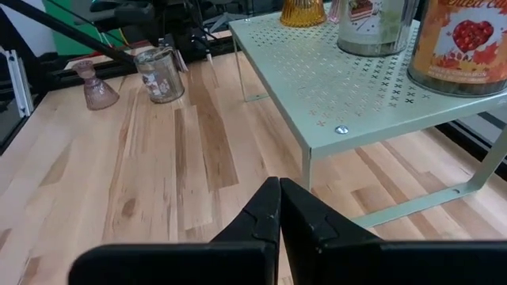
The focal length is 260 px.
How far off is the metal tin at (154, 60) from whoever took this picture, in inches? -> The metal tin at (154, 60) sits about 19 inches away.
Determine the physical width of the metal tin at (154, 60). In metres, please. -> 0.07 metres, roughly.
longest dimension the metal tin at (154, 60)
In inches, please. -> I'd say 4 inches.
